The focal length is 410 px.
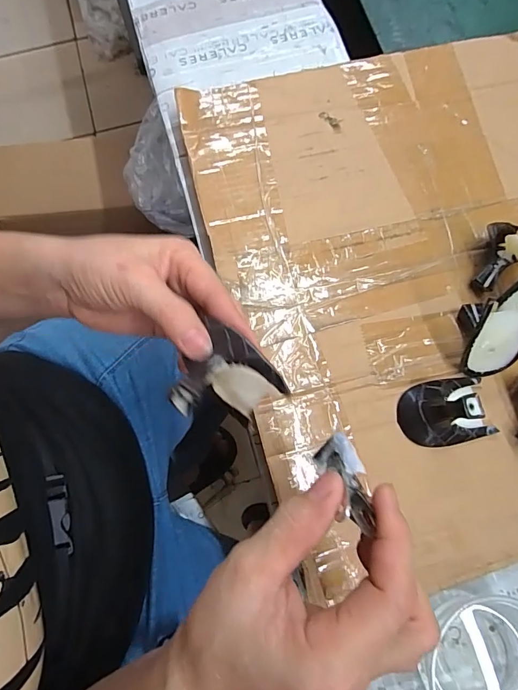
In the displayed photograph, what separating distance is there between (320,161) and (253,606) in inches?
13.92

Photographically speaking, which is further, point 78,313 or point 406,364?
point 406,364

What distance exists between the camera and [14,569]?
0.210 metres

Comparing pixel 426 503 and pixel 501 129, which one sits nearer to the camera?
pixel 426 503

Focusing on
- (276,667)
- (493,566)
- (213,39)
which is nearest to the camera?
(276,667)

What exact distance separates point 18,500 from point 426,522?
27.1cm

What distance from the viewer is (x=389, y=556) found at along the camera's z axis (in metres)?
0.173

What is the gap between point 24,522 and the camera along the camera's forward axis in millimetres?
235

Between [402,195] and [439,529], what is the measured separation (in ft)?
0.924

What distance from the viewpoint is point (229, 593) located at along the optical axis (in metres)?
0.185

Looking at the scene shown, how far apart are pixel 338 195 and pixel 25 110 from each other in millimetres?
1729

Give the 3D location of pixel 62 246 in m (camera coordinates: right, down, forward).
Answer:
(-0.121, -0.060, 0.256)

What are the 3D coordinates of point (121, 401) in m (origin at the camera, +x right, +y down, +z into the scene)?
(-0.140, 0.057, 0.421)

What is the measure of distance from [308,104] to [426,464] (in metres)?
0.341

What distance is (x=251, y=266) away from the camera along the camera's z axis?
346 millimetres

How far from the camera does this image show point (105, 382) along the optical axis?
42.9cm

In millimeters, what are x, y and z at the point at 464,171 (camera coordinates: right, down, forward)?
(193, -163, 392)

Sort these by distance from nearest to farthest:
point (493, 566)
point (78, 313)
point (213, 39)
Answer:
point (78, 313)
point (493, 566)
point (213, 39)

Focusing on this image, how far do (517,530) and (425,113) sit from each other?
1.239 feet

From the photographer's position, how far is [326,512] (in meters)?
0.187

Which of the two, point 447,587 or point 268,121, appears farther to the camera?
point 268,121

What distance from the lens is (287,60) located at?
421 millimetres

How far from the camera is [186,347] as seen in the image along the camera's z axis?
233 mm
